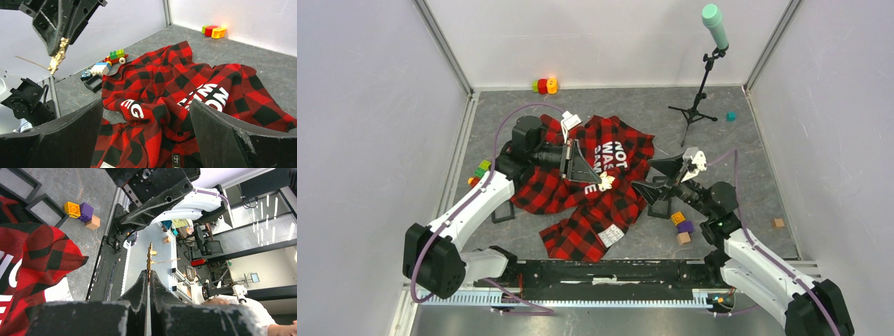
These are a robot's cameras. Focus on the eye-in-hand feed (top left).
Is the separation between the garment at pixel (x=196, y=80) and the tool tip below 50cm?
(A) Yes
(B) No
A
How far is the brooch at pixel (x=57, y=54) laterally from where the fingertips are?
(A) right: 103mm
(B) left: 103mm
B
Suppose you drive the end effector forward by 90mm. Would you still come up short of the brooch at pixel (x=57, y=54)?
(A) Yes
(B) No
B
